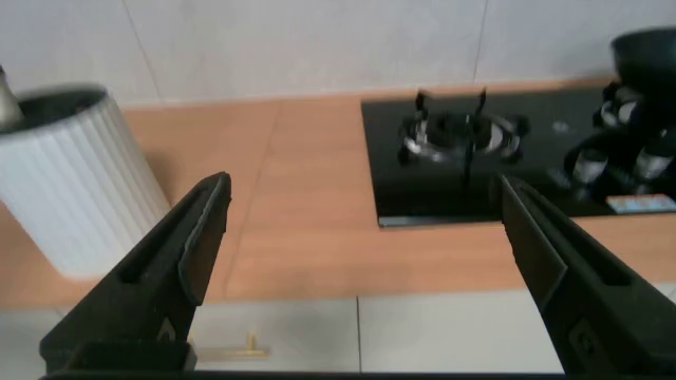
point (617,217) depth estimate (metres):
0.48
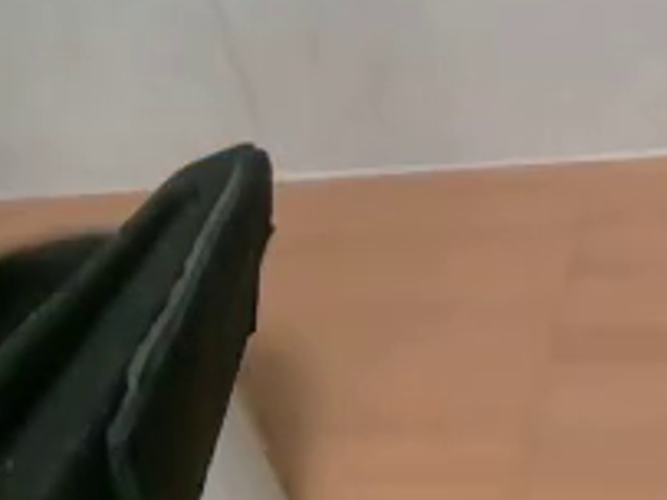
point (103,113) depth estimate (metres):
1.12
